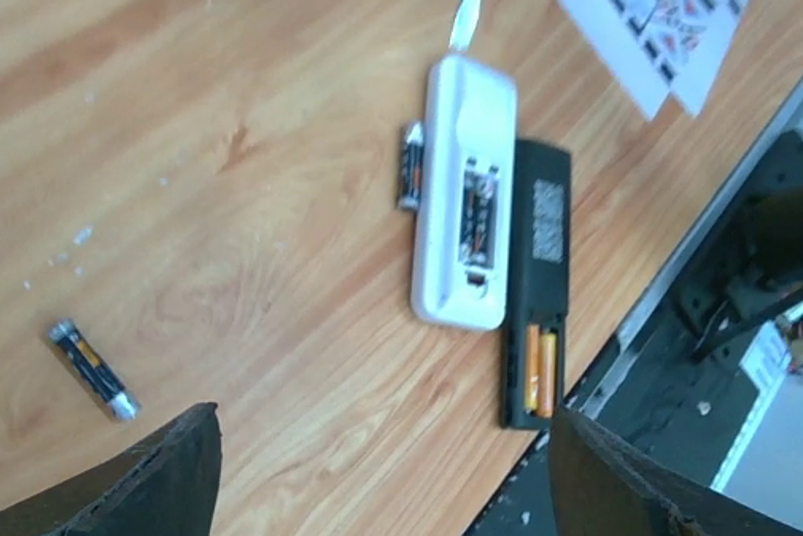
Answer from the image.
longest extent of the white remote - 132 mm
